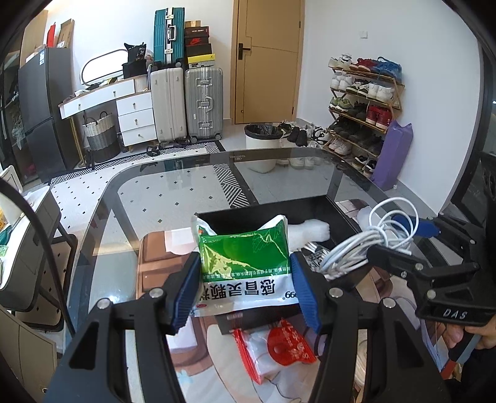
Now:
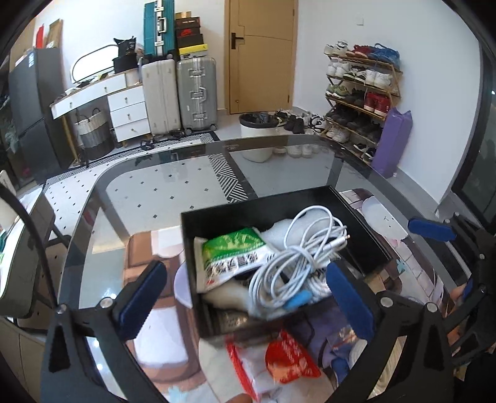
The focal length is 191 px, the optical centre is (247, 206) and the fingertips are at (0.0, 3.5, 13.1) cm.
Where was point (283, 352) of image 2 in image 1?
[283, 337]
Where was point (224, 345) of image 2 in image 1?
[231, 331]
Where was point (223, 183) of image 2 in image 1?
[227, 191]
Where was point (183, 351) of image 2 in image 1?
[193, 337]
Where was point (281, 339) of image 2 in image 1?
[281, 326]
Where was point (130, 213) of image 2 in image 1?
[136, 216]
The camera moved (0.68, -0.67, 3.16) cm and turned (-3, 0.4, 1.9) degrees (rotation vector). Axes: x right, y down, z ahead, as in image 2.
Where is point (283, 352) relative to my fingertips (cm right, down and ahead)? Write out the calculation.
Same point in image 1: (283, 337)
Lens distortion: too large to triangulate
Depth ≈ 12.4 cm
Right of the camera ≈ 3.1 cm
Down from the camera ≈ 12.4 cm
From the fingertips = (right, down, depth) - fingertips = (3.1, 12.4, 12.4) - (0.0, 3.5, 13.1) = (3.1, 8.9, -0.7) cm
Would closing now pinch that exact spot? no
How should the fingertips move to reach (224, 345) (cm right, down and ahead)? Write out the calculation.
Same point in image 1: (231, 331)
Lens distortion: too large to triangulate
Depth ≈ 13.6 cm
Right of the camera ≈ -2.0 cm
Down from the camera ≈ 12.5 cm
From the fingertips = (right, down, depth) - fingertips = (-2.0, 12.5, 13.6) - (0.0, 3.5, 13.1) = (-2.0, 9.0, 0.5) cm
Would closing now pinch that exact spot? no
